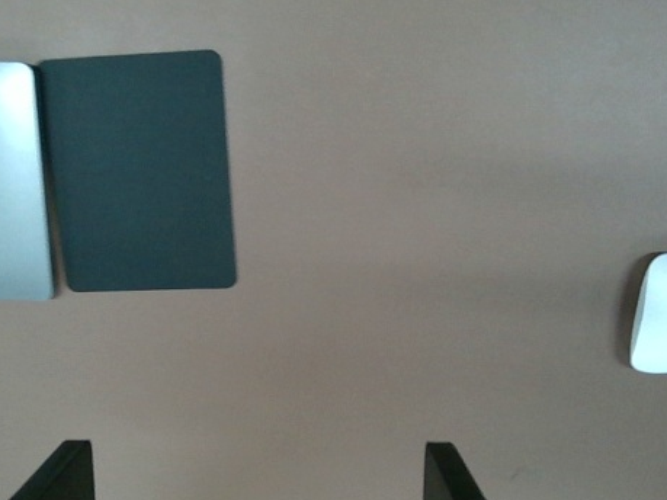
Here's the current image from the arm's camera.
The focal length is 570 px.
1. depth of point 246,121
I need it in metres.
0.480 metres
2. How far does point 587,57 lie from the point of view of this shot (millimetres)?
476 millimetres
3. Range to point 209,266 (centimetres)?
50.8 centimetres
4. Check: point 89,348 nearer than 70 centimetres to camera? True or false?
True
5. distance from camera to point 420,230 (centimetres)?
50.6 centimetres
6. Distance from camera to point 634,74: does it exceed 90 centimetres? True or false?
False
